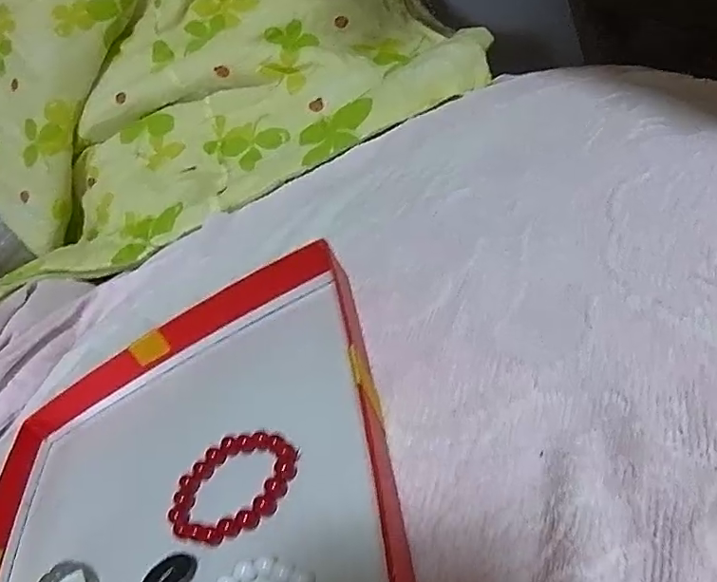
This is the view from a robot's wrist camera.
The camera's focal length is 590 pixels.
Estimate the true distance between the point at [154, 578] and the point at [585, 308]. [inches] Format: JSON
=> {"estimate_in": 9.1}
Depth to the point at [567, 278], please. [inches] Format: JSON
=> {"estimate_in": 11.0}
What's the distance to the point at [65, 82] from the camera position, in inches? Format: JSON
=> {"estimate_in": 30.0}
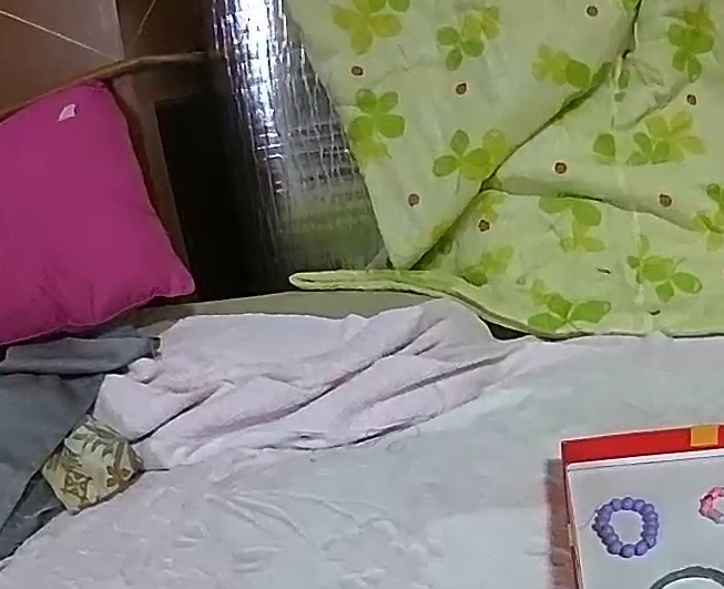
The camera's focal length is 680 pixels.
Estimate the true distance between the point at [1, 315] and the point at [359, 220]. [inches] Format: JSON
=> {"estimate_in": 24.0}
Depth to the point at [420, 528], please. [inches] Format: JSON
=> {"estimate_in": 20.3}
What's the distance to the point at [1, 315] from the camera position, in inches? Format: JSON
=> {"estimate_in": 31.2}
